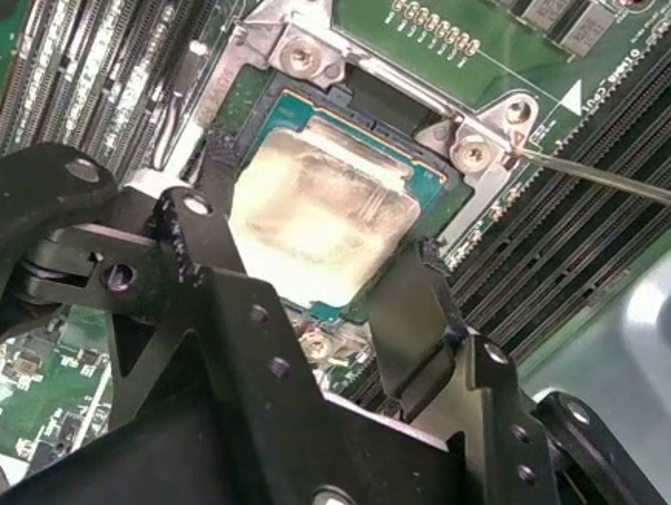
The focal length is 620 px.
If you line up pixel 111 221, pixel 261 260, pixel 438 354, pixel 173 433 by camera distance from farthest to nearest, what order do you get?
pixel 261 260 > pixel 438 354 > pixel 111 221 > pixel 173 433

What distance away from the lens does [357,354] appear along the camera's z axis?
0.185m

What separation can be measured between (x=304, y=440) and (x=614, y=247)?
129 mm

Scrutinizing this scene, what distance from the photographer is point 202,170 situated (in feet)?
0.427

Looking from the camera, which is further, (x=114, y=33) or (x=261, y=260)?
(x=261, y=260)

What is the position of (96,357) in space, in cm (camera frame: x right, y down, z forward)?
(-7.4, 3.3, 18.4)

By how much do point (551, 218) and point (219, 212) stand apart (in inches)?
3.68

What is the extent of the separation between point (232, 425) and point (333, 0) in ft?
0.309

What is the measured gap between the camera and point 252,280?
0.094 meters

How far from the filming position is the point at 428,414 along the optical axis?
11.4cm

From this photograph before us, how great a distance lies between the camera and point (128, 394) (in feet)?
0.320

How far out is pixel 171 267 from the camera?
10.0 cm

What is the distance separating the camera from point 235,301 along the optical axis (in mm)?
86

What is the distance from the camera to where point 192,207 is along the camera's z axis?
0.364ft

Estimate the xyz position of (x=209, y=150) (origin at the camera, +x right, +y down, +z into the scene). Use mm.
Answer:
(-29, -23, 137)

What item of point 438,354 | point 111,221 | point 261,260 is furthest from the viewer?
point 261,260

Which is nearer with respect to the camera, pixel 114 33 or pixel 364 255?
pixel 114 33

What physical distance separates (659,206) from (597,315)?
37 mm

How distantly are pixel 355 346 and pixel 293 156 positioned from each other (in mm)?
66

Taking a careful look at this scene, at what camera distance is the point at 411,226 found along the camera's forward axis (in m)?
0.154

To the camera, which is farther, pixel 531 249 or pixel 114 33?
pixel 531 249

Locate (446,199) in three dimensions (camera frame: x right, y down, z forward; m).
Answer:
(0.028, -0.013, 0.158)
